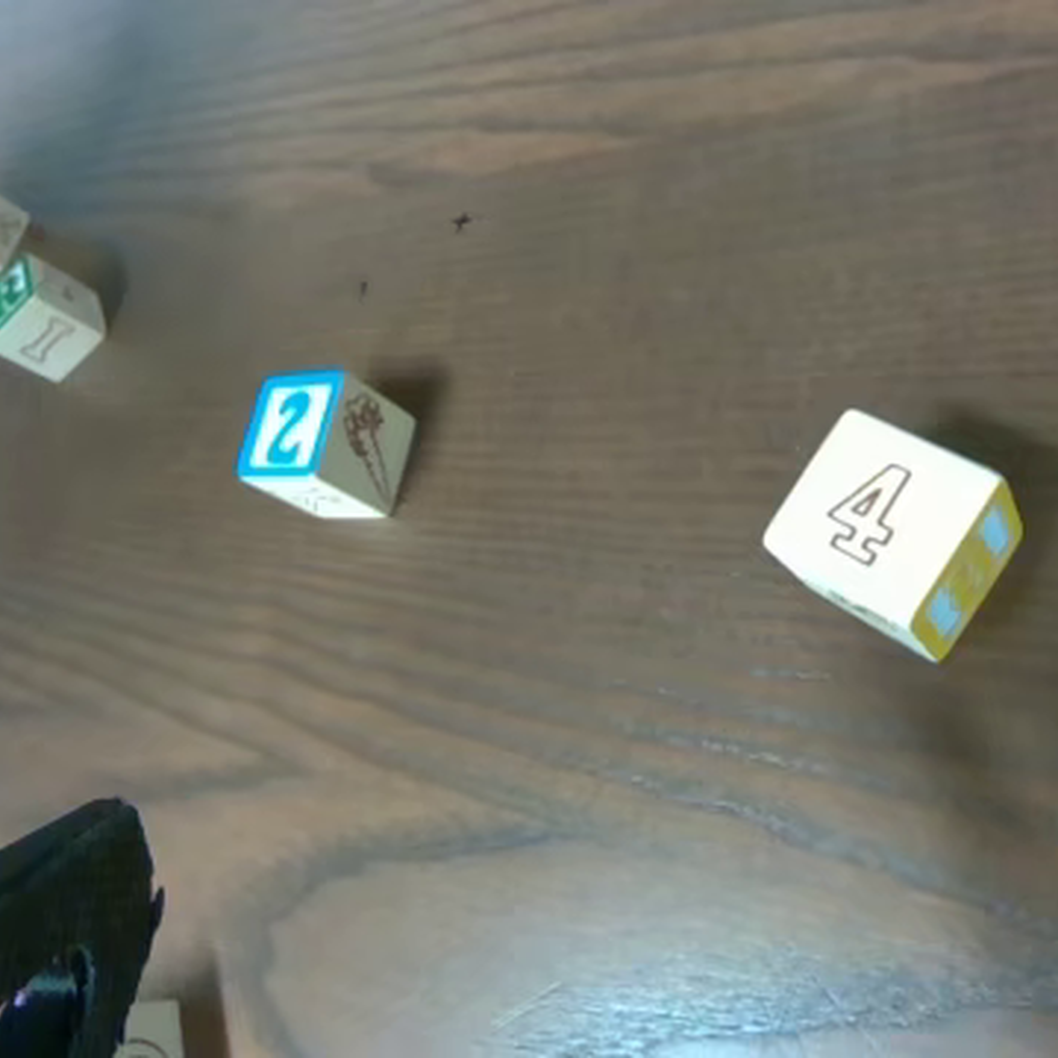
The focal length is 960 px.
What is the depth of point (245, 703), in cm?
26.1
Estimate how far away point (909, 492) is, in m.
0.160
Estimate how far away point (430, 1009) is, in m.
0.203
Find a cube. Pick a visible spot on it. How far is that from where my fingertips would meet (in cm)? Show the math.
Where the fingertips would meet: at (597, 875), depth ~ 9.5 cm
Cube: at (891, 533), depth ~ 15.9 cm
Forward = object depth - fingertip depth = 15.9 - 9.5 = 6.4 cm
Right of the fingertips ~ 4.9 cm
Down from the fingertips ~ -3.3 cm
Straight-line distance = sqrt(forward**2 + right**2 + down**2) = sqrt(6.4**2 + 4.9**2 + (-3.3)**2) = 8.7 cm
